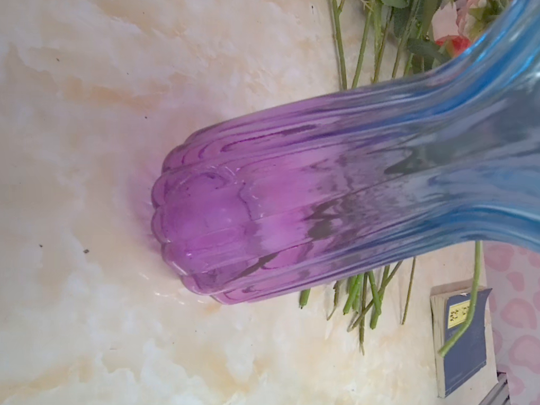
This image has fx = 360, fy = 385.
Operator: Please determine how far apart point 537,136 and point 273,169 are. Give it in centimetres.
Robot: The estimated distance from point 273,169 to point 537,136 is 9.8 centimetres.
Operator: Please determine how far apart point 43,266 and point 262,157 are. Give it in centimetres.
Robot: The estimated distance from point 262,157 to point 43,266 is 12.1 centimetres.
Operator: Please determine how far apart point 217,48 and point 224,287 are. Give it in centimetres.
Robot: The estimated distance from point 224,287 to point 217,48 is 17.5 centimetres.
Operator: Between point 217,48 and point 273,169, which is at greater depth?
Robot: Of point 217,48 and point 273,169, the one with the larger depth is point 217,48.
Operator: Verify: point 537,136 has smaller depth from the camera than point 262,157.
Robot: Yes.
